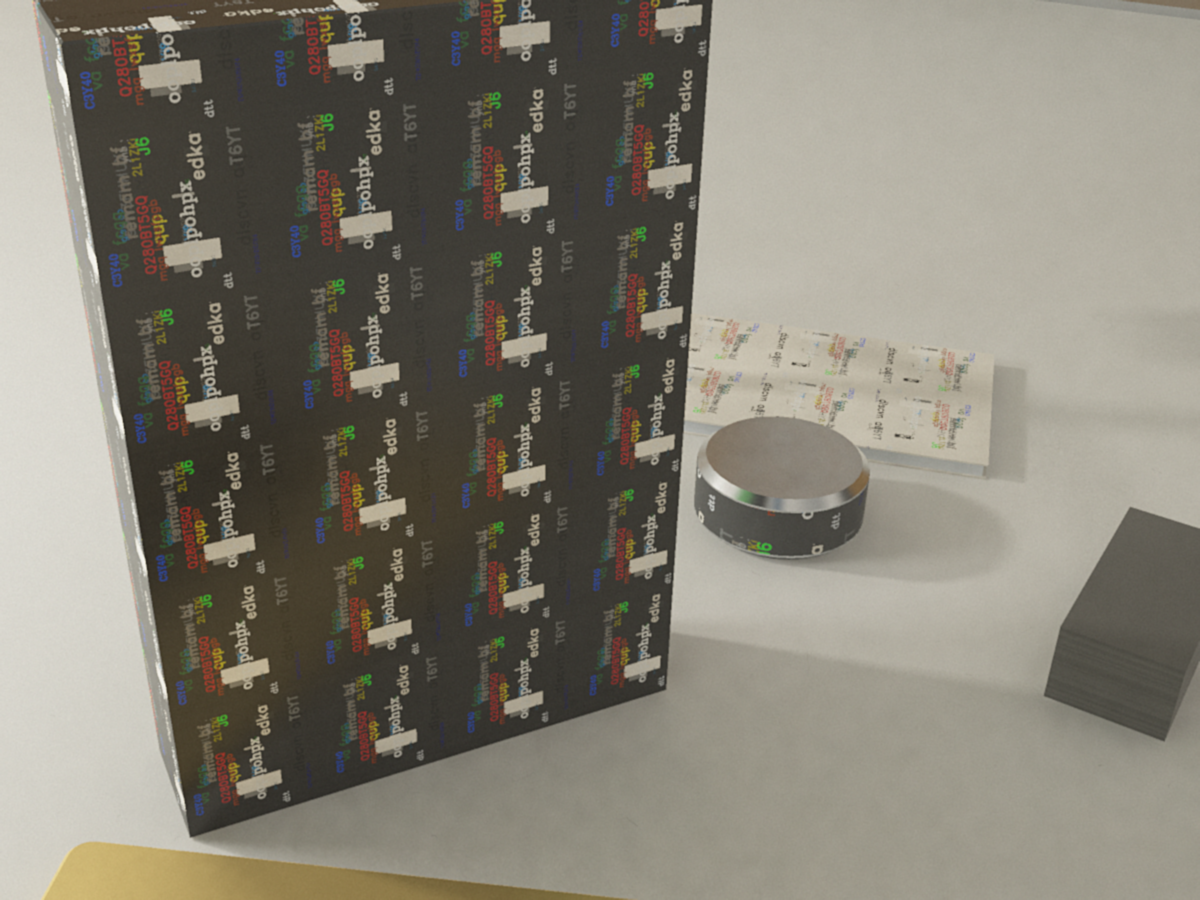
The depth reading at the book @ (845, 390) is 33.3 inches.
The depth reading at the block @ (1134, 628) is 24.5 inches.
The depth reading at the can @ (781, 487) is 28.0 inches.
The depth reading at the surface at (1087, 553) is 28.8 inches.
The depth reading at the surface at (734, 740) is 24.1 inches.
